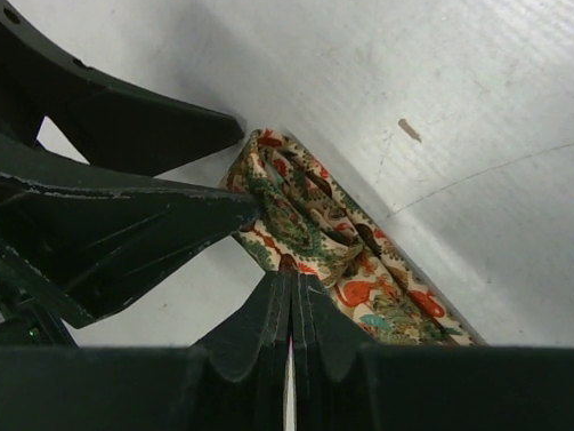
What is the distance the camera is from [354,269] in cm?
20.2

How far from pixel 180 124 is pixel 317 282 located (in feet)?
0.43

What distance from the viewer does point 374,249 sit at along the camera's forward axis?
19.8 centimetres

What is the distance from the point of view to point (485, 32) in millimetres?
157

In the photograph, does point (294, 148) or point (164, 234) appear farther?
point (294, 148)

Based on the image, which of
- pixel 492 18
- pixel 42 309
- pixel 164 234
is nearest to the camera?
pixel 492 18

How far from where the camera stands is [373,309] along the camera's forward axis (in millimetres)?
200

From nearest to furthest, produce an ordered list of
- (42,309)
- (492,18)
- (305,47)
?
(492,18), (305,47), (42,309)

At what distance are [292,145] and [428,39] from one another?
0.245 ft

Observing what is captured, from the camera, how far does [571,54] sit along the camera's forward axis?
5.66 inches

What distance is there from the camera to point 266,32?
213 mm

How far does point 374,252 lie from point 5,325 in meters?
0.38

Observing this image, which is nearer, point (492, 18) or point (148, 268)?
point (492, 18)

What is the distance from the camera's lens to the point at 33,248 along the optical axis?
15.8 centimetres

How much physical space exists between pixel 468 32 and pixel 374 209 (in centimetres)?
8.0

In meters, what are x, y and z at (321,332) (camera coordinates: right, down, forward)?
(0.007, 0.022, 0.087)

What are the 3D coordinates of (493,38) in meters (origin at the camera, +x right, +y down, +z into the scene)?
(0.074, -0.063, 0.156)

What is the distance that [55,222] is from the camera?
16.1 cm

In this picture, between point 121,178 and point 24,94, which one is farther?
point 24,94

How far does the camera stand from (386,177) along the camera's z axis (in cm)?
19.3

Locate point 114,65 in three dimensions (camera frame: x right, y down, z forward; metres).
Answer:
(-0.111, -0.096, 0.287)

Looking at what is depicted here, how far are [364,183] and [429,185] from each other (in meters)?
0.03

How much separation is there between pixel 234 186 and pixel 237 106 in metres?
0.05
